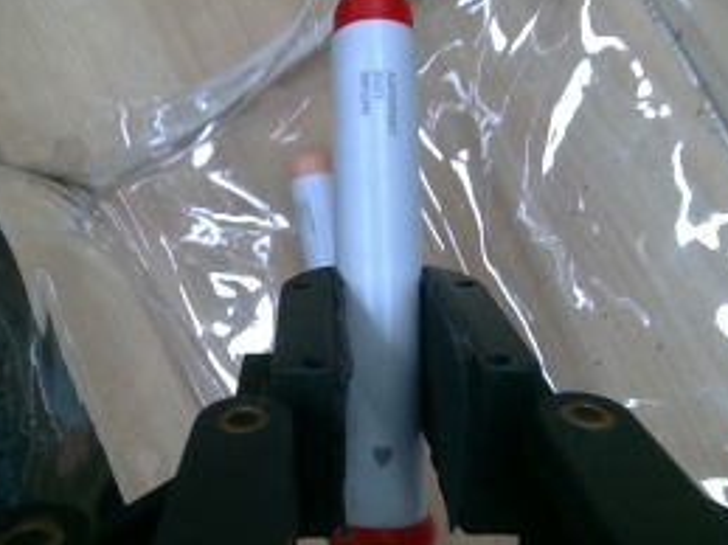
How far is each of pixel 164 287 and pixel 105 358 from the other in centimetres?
3.3

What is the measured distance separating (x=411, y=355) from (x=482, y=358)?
0.104ft

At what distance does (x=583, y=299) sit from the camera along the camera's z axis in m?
0.20

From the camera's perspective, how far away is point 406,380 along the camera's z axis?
109 millimetres

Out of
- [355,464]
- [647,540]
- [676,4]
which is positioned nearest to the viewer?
[647,540]

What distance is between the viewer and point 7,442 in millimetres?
239

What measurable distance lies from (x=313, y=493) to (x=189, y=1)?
190mm

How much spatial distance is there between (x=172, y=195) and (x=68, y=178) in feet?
0.13

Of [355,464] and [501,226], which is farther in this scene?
[501,226]

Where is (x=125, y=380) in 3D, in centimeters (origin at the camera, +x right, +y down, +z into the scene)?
(-8.4, 3.8, 20.8)

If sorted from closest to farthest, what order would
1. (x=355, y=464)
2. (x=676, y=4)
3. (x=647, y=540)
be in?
(x=647, y=540) → (x=355, y=464) → (x=676, y=4)

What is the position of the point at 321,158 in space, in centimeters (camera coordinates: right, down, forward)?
(-1.4, -3.8, 20.4)

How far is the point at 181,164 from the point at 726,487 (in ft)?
0.68

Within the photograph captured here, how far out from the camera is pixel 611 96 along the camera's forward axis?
203mm

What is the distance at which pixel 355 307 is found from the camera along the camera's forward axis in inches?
4.47

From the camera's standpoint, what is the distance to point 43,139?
214 millimetres

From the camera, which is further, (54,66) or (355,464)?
(54,66)

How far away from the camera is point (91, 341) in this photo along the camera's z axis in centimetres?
21.0

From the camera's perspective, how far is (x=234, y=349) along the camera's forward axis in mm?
207

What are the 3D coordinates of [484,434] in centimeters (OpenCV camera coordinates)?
(1.5, 2.1, 8.0)

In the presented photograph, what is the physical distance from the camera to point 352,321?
114mm

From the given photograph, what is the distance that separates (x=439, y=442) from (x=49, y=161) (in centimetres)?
18.5

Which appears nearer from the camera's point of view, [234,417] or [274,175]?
[234,417]
